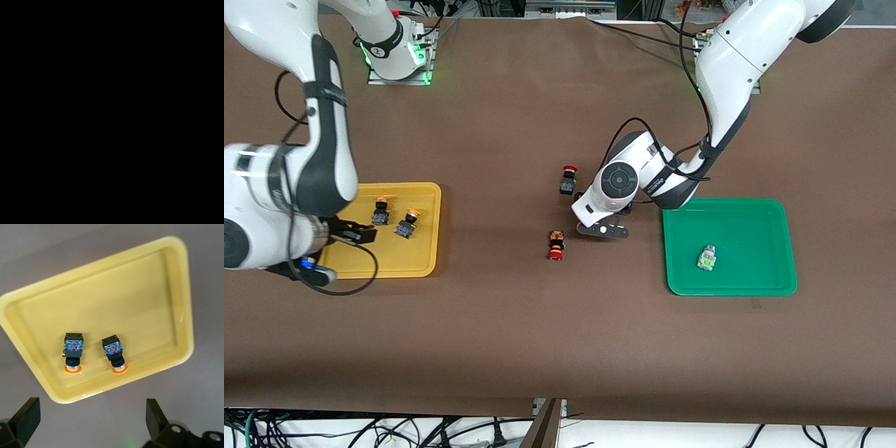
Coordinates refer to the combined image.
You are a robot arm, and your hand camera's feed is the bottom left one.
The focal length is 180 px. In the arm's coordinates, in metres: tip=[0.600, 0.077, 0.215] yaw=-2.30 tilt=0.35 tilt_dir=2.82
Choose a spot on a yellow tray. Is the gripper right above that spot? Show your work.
Yellow tray: at (110, 302)
Going straight down, the gripper lands at: (84, 322)
Offset right in the picture ≈ 0.052 m
Offset up in the picture ≈ 0.035 m
Picture right, in the arm's axes = (cos(yaw), sin(yaw)) = (cos(-2.30), sin(-2.30)) = (-0.666, -0.746)
Picture up, in the arm's axes = (-sin(yaw), cos(yaw)) = (0.746, -0.666)
Move = offset right * picture right + offset up * picture up = 0.052 * (-0.666, -0.746) + 0.035 * (0.746, -0.666) = (-0.009, -0.062) m
Target = tip + move = (0.600, 0.077) + (-0.009, -0.062) = (0.591, 0.015) m
Length of the move = sqrt((-0.009)^2 + (-0.062)^2) = 0.063 m
Lined up (within 0.02 m)? 0.063 >= 0.02, so no
